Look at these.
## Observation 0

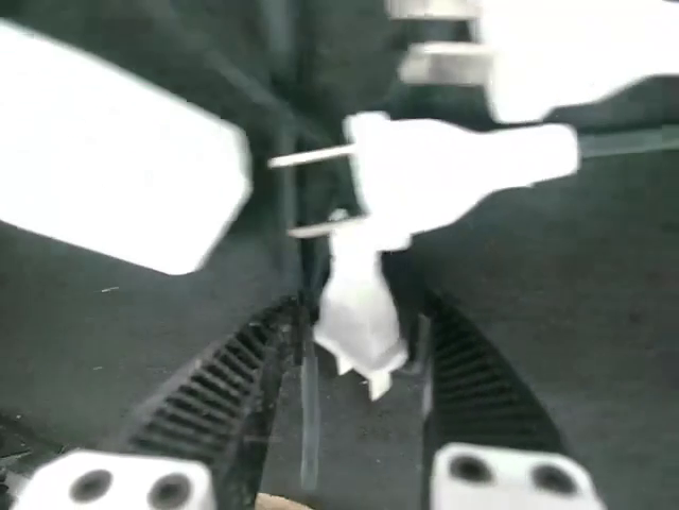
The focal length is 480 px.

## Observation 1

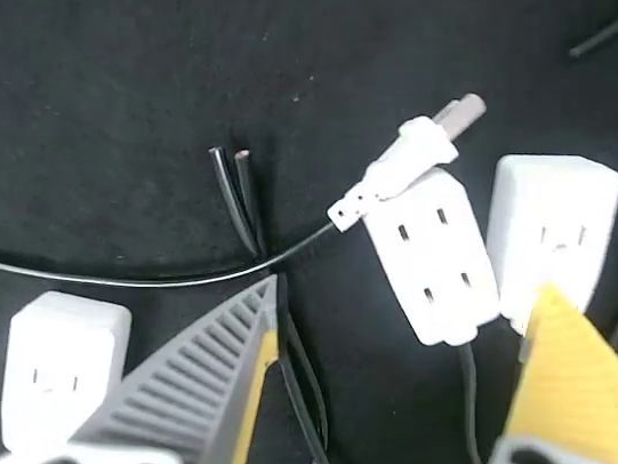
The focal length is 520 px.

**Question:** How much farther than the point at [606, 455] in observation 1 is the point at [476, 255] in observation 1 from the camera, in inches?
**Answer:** Roughly 3.1 in farther from the camera.

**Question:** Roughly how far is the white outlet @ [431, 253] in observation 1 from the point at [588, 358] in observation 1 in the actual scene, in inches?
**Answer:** approx 2.4 in

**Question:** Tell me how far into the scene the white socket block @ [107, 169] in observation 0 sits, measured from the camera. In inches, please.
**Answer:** That's 3.4 in.

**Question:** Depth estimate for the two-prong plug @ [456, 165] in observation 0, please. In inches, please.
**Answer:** I'd say 3.6 in.

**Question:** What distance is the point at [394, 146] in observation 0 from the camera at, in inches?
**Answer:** Maybe 3.6 in.

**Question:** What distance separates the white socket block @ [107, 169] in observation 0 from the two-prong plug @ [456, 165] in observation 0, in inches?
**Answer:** Estimated: 2.5 in.

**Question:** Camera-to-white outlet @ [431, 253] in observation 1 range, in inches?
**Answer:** Looks like 5.9 in.

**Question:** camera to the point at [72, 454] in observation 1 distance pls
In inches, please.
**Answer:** It's about 3.0 in away.

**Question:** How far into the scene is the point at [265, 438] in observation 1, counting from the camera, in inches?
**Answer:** 7.4 in from the camera.

